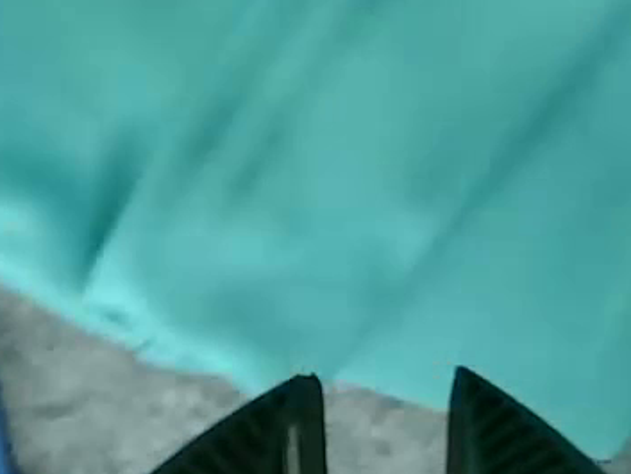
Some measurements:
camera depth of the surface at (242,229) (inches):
6.5
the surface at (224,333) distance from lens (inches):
6.8
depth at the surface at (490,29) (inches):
5.9
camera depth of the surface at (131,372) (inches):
7.2
